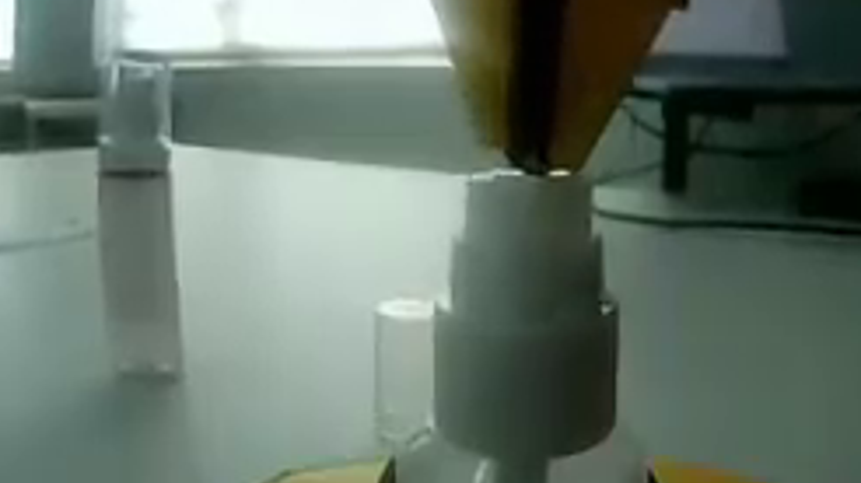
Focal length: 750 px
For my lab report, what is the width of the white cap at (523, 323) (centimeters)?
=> 2.1 cm
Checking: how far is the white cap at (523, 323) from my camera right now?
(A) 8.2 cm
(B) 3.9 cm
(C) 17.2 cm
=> (A)
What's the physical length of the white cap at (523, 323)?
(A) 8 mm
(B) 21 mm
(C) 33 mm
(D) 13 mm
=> (C)
